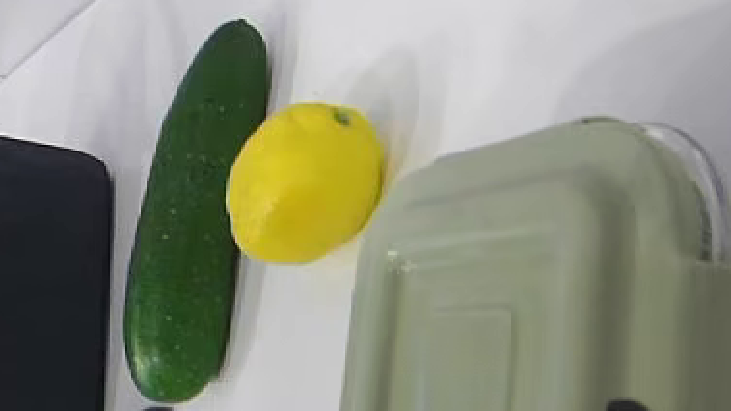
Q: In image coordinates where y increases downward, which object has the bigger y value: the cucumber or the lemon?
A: the cucumber
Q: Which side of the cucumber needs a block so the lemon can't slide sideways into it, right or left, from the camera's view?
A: right
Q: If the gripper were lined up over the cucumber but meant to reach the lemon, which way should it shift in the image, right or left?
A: right
